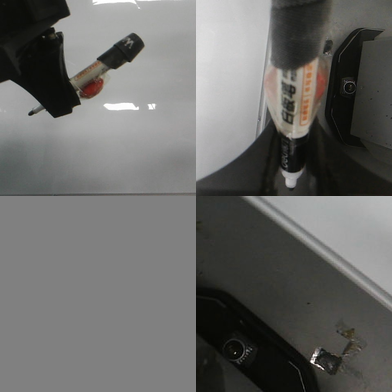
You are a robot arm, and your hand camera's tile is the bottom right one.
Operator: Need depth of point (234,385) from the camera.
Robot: about 815 millimeters
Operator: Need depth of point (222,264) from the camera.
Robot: about 1084 millimeters
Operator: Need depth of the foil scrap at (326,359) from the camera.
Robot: about 1033 millimeters
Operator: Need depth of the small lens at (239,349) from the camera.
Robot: about 896 millimeters
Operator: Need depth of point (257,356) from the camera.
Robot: about 930 millimeters
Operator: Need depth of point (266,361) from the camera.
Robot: about 933 millimeters
